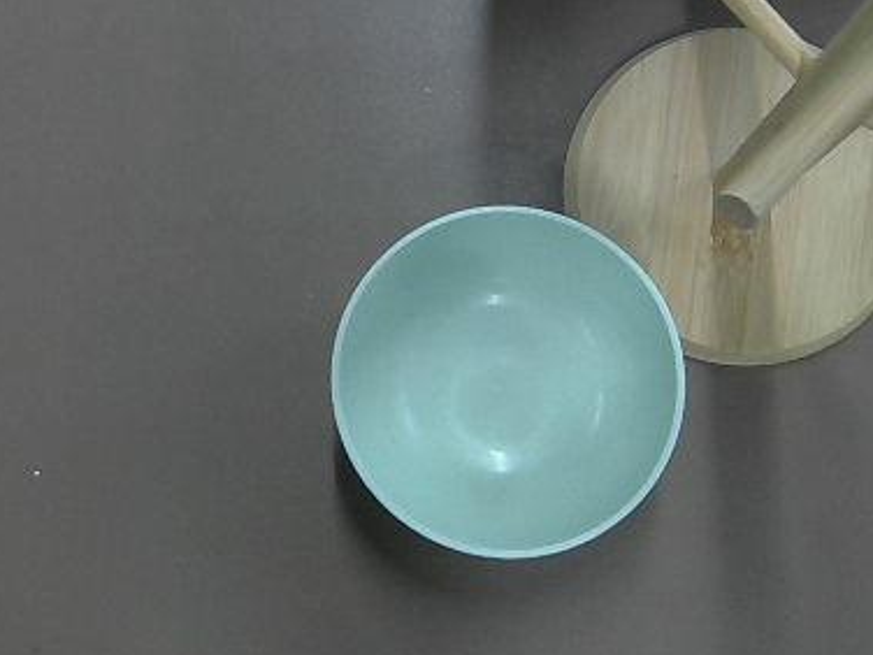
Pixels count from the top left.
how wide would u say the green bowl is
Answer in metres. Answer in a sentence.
The green bowl is roughly 0.134 m across.
